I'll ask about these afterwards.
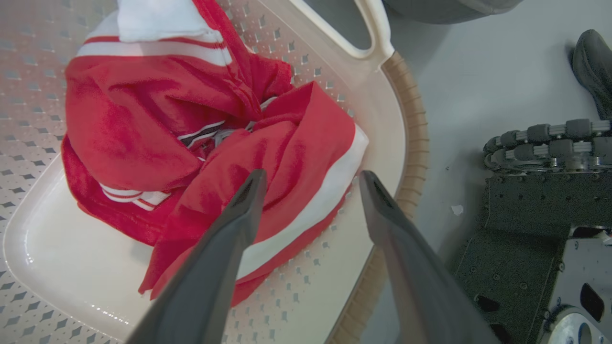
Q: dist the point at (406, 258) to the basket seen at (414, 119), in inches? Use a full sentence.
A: The basket seen at (414, 119) lies at a distance from the point at (406, 258) of about 3.4 inches.
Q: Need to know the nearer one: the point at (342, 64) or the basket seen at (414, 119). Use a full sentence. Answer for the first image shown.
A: Between the basket seen at (414, 119) and the point at (342, 64), the nearer to the camera turns out to be the basket seen at (414, 119).
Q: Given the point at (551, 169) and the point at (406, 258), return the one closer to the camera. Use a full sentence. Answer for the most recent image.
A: Between the point at (551, 169) and the point at (406, 258), the one closer to the camera is the point at (406, 258).
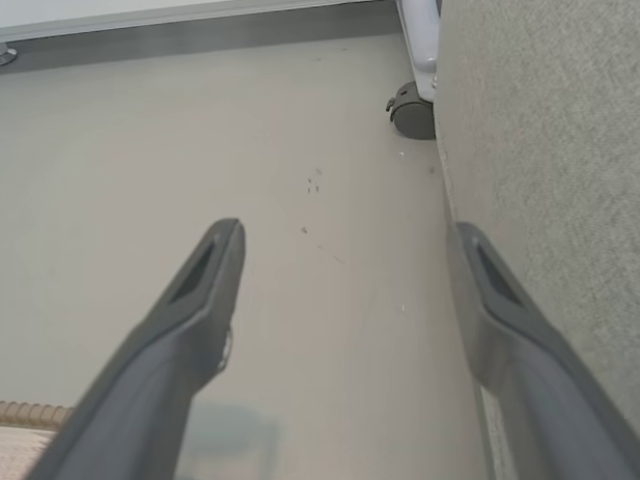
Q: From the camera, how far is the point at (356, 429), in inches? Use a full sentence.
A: From the viewpoint of this photo, the point at (356, 429) is 15.7 inches away.
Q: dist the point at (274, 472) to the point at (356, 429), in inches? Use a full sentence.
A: The Euclidean distance from the point at (274, 472) to the point at (356, 429) measures 2.8 inches.
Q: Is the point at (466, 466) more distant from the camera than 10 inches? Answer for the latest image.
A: yes
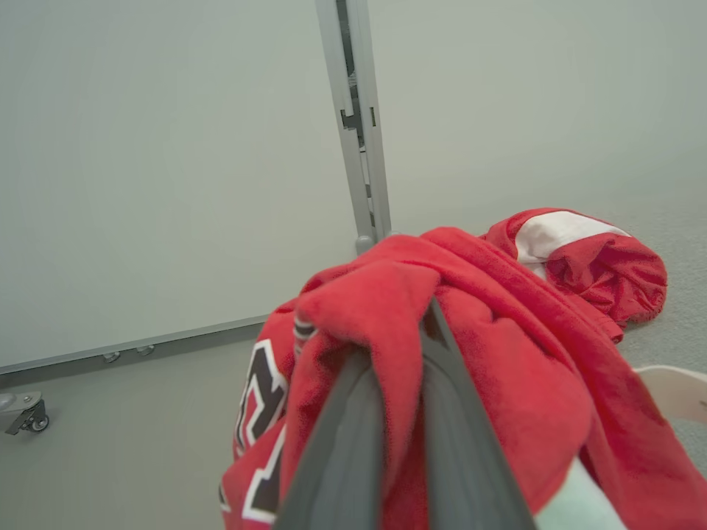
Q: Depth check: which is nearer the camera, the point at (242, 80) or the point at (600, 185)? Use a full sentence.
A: Of the point at (242, 80) and the point at (600, 185), the lower depth value goes to the point at (242, 80).
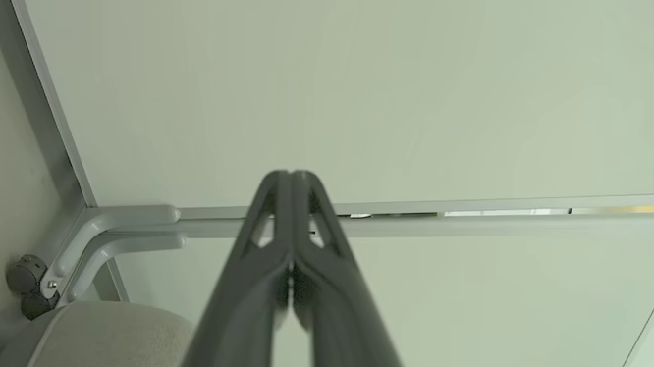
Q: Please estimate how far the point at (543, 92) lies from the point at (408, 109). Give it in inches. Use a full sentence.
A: The point at (543, 92) and the point at (408, 109) sit about 8.8 inches from each other.
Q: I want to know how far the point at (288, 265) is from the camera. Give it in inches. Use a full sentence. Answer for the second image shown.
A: The distance from the camera to the point at (288, 265) is 19.6 inches.
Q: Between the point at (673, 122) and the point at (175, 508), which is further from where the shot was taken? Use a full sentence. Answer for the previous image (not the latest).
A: Between the point at (175, 508) and the point at (673, 122), the object deeper in the scene is the point at (673, 122).
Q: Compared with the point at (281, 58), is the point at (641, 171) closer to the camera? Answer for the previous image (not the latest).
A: no
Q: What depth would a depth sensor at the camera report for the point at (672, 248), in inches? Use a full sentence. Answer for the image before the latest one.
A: The point at (672, 248) sits 14.4 inches from the camera.
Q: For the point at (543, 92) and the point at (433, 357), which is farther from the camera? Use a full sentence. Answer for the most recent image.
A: Of the pair the point at (543, 92) and the point at (433, 357), the one farther out is the point at (433, 357).
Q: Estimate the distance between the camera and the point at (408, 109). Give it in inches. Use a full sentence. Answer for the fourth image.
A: The point at (408, 109) has a depth from the camera of 32.8 inches.
